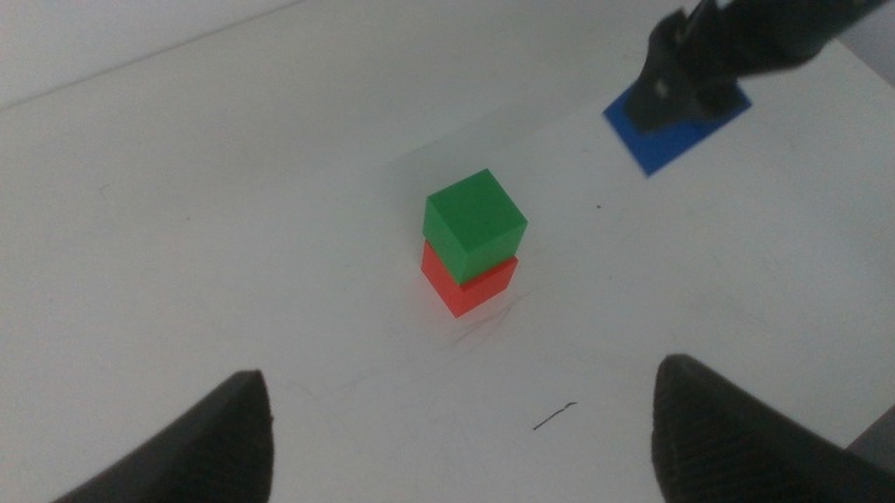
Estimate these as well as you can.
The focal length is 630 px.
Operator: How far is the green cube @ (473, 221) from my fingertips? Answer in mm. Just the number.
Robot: 297
